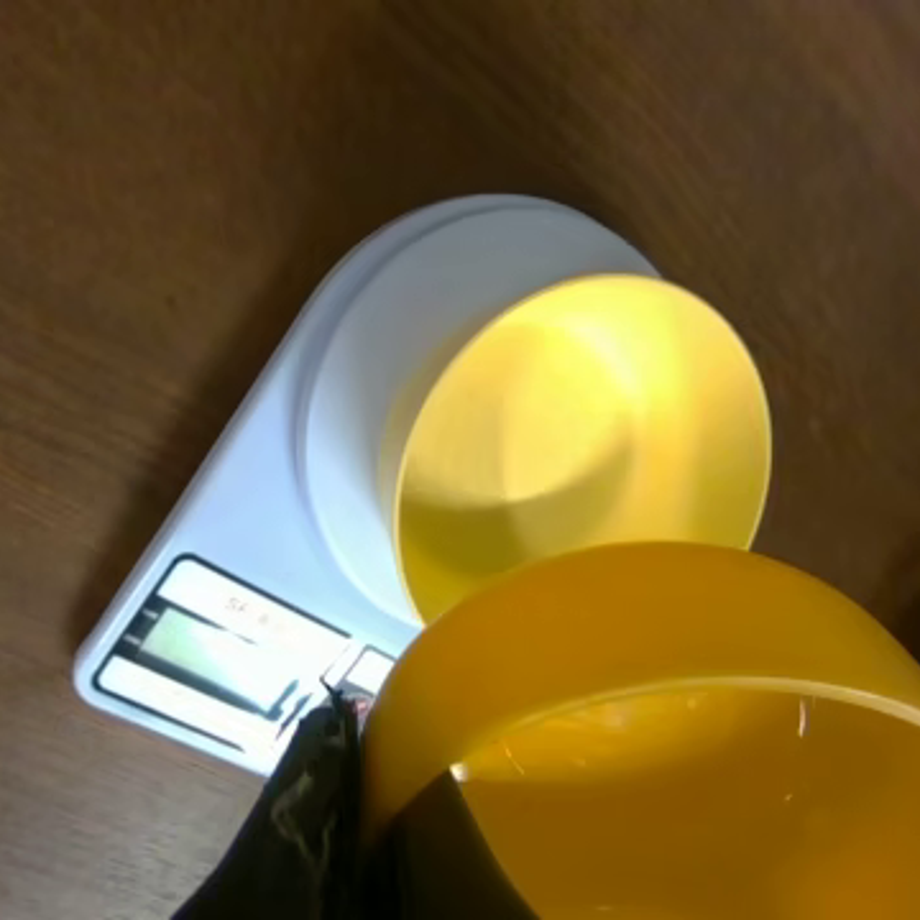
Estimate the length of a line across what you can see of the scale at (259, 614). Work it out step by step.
True size ≈ 21.0 cm
Edges: (181, 739), (539, 201)
Size in pixels = √((539 - 181)² + (739 - 201)²) = 646 px
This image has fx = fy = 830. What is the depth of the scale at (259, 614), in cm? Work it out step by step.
Depth = focal length × true size / size in pixels = 830 × 21.0 / 646 = 27.0 cm
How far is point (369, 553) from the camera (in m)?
0.261
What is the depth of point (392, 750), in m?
0.080
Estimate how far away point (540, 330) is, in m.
0.256
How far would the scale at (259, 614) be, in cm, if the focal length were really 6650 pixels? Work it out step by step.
Depth = focal length × true size / size in pixels = 6650 × 21.0 / 646 = 216.2 cm
